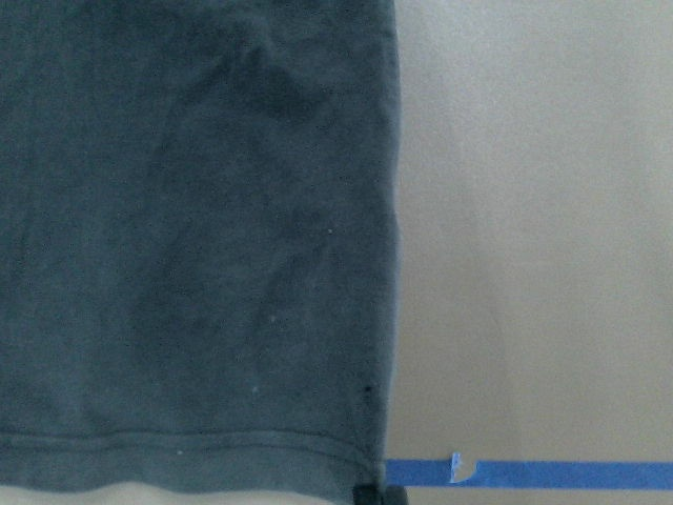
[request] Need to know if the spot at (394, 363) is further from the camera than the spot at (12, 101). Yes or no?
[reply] no
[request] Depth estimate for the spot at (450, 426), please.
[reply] I'd say 18.4 cm.
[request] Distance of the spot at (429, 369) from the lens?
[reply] Depth: 18.8 cm.
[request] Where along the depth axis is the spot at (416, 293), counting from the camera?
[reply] About 19.2 cm.
